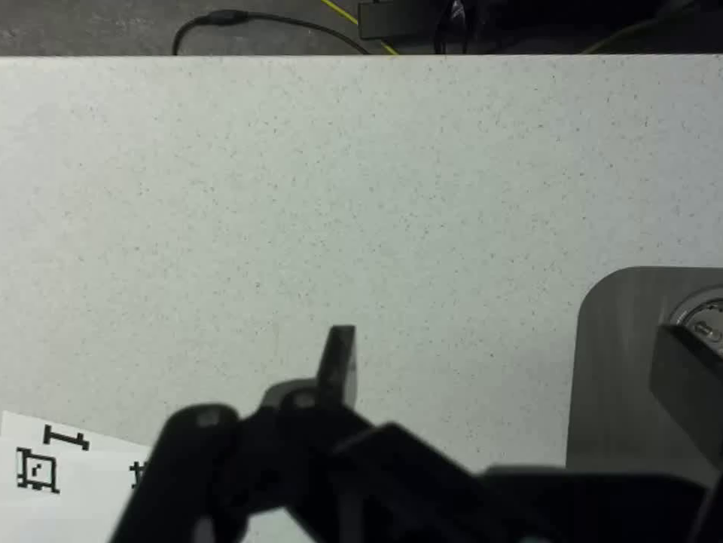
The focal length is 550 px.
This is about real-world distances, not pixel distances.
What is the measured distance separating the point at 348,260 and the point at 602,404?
353 mm

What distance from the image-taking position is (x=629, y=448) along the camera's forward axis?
1.971 feet

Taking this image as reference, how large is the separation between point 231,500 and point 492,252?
0.347m

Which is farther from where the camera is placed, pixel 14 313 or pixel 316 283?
pixel 14 313

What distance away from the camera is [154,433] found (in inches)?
19.81

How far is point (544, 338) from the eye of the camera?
433 millimetres

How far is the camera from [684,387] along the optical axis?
0.136 m

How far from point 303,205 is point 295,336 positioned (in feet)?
0.359

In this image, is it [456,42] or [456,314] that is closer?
[456,314]

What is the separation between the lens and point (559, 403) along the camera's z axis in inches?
17.36

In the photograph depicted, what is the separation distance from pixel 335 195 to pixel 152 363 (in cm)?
21.9

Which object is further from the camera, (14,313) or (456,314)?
(14,313)

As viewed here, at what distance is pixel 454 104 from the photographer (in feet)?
1.347

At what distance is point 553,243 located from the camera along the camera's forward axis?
1.375ft

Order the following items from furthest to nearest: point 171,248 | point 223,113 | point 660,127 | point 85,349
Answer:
point 85,349, point 171,248, point 223,113, point 660,127

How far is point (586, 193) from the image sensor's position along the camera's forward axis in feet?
1.341

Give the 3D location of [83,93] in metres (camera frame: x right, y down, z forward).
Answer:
(-0.218, -0.140, 0.451)

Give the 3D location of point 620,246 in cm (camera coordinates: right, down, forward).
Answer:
(19.9, -1.9, 41.2)

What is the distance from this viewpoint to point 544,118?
1.322 ft

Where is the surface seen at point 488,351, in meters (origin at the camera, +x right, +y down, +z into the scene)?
(0.103, 0.065, 0.442)

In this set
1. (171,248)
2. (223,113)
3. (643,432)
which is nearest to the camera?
(223,113)

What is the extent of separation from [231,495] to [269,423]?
0.050ft

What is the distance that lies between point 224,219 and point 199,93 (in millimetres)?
98
